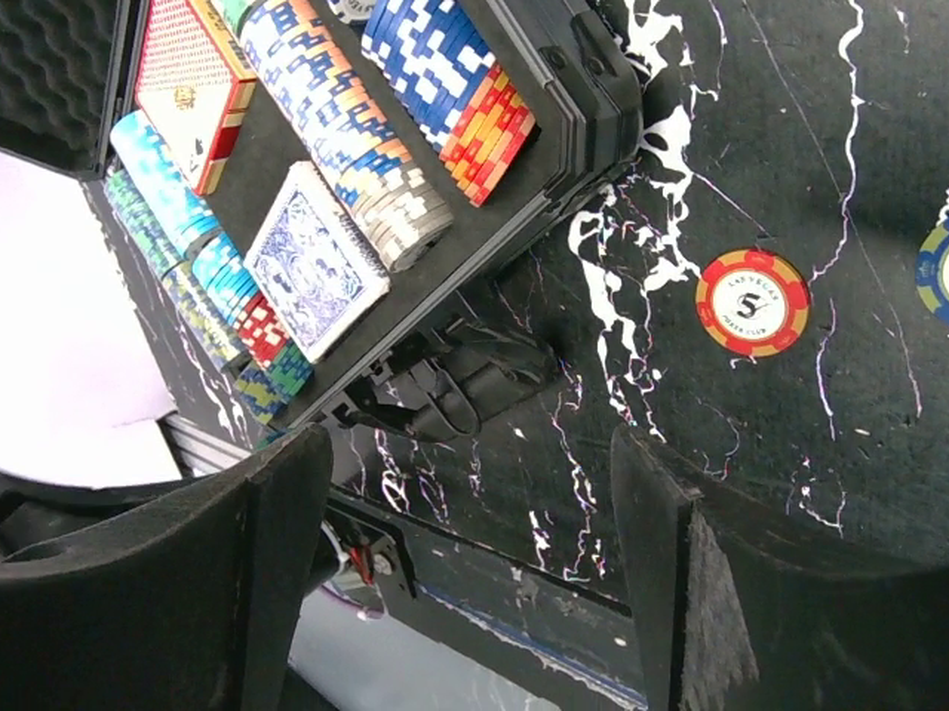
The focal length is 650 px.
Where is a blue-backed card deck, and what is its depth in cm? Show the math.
Pixel: (313, 262)
Endpoints: (272, 209), (353, 323)
Size in the image = √((353 − 272)² + (323 − 209)²) = 140 px
True size ≈ 6.5 cm
Distance from the camera = focal length × true size ÷ size in the image = 650 × 6.5 ÷ 140 = 30.2 cm
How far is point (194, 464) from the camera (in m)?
0.758
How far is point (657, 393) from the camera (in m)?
0.275
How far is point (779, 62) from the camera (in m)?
0.193
